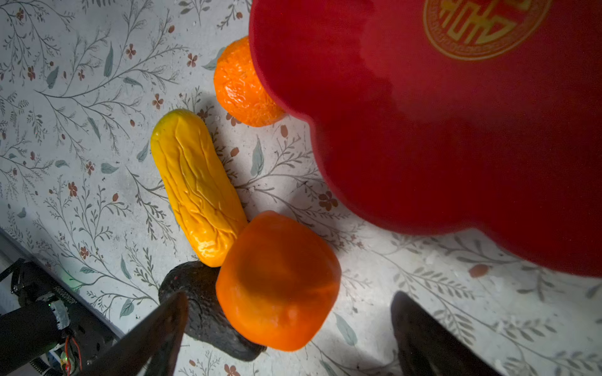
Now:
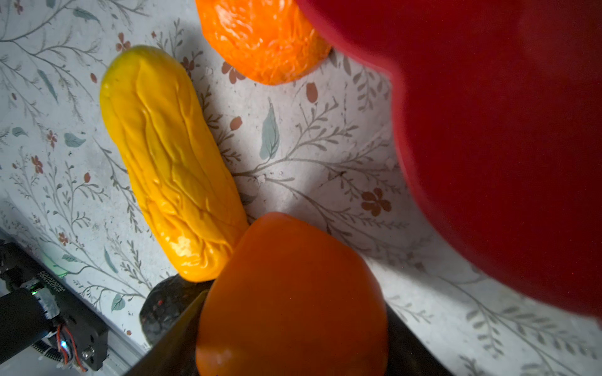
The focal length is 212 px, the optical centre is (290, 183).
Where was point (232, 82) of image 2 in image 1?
[233, 125]
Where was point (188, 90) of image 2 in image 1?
[204, 130]
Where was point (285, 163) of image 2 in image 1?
[268, 177]
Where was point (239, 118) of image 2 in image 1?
[237, 148]
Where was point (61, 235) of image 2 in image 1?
[83, 249]
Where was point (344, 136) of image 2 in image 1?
[305, 158]
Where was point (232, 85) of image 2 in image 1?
[233, 127]
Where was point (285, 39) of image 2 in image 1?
[262, 103]
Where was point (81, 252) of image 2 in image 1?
[99, 263]
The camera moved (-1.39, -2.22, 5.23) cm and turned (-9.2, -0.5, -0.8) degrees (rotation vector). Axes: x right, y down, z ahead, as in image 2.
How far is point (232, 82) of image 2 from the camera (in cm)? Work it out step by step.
Same point in image 1: (233, 125)
Lens distortion: small, but non-square pixels can throw off triangulation
Estimated depth ≈ 12.4 cm
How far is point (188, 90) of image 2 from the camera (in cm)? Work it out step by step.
Same point in image 1: (204, 130)
Lens distortion: small
Without the rotation = (204, 130) rotated by (9.2, 0.5, 0.8) degrees = (202, 91)
Disparity in x = 202 - 188 = 14 px
Pixels from centre = 202 - 290 = -88 px
Depth = (focal length × move right - pixels from centre × move ahead) / disparity = (212 × (-1.39) - (-88) × 5.23) / 14 = (-294.68 - (-460.24)) / 14 = 165.56 / 14 = 11.8 cm
